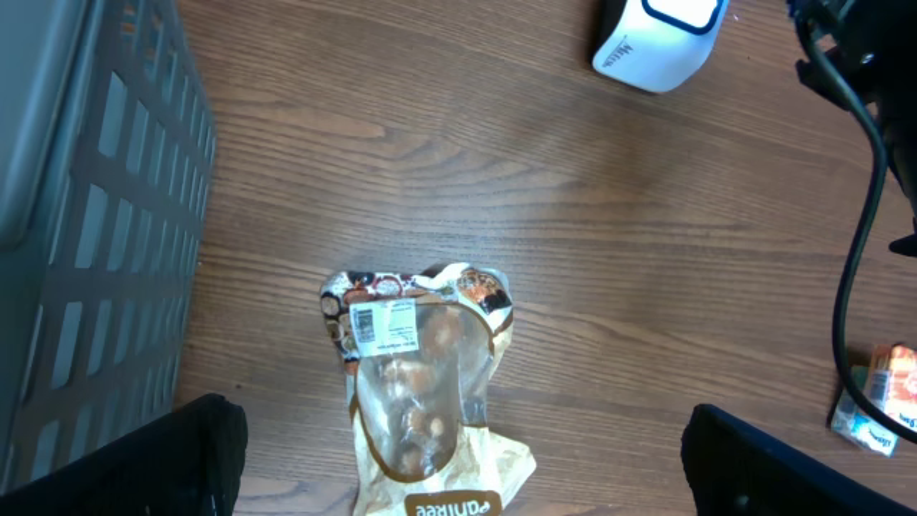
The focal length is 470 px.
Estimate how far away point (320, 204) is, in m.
0.365
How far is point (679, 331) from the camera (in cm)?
44.0
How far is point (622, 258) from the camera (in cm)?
42.9
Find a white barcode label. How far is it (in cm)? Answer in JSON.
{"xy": [383, 320], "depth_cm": 34.1}
